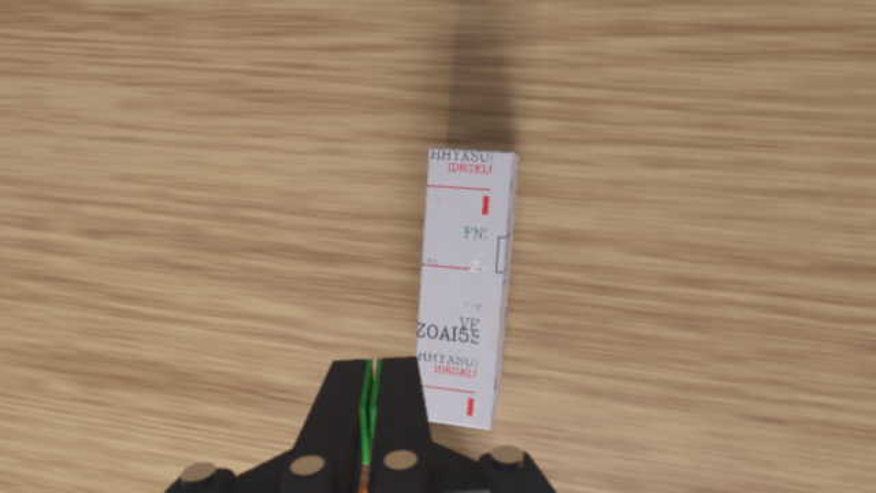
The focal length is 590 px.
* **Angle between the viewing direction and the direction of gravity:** 13 degrees
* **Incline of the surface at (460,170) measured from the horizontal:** 0 degrees
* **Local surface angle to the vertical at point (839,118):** 90 degrees
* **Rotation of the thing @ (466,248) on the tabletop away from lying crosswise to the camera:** 86 degrees
